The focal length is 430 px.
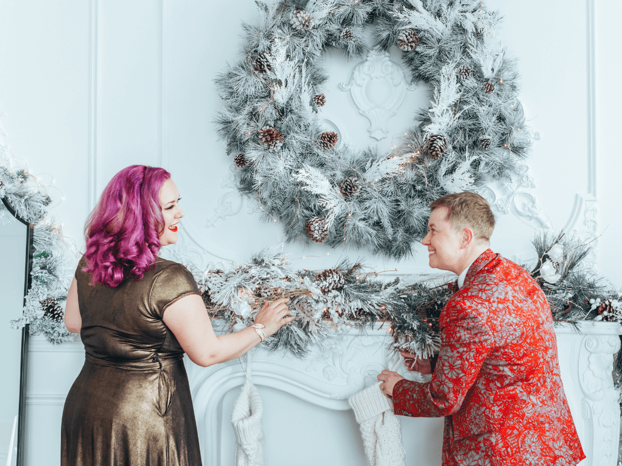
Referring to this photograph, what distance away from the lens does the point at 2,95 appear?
208 centimetres

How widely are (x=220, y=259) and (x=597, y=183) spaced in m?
1.74

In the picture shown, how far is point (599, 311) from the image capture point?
1649mm

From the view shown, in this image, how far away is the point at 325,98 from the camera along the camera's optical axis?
1.93 metres

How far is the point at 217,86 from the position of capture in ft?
6.58

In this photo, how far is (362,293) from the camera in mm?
1579

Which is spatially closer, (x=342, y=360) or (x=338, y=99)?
(x=342, y=360)

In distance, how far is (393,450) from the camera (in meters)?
1.55

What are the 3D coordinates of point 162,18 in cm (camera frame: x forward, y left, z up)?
(203, 71, 102)

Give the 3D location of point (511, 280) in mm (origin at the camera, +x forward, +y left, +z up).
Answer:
(1223, -568, -136)

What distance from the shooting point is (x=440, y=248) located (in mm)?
1344

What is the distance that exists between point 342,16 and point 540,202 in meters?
1.21

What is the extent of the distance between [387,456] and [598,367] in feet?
2.90

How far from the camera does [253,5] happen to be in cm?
201

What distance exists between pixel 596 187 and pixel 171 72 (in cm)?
203

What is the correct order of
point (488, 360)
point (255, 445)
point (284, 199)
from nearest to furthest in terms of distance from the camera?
point (488, 360)
point (255, 445)
point (284, 199)

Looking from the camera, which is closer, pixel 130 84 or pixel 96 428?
pixel 96 428

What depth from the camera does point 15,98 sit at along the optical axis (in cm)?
208

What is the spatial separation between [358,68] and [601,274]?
1.43 meters

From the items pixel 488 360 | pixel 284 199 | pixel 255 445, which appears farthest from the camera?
pixel 284 199

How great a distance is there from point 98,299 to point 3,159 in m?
1.34

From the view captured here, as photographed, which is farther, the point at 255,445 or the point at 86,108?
the point at 86,108

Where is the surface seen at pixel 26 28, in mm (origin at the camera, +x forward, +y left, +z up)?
(2082, 1401, 1008)
